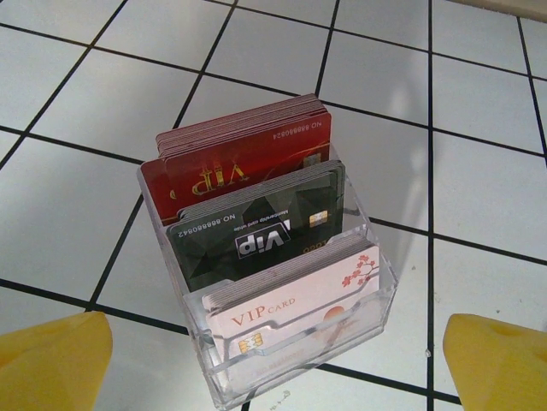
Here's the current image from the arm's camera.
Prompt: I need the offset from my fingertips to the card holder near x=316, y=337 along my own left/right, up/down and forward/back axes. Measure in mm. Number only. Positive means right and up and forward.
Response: [21, -66, 58]

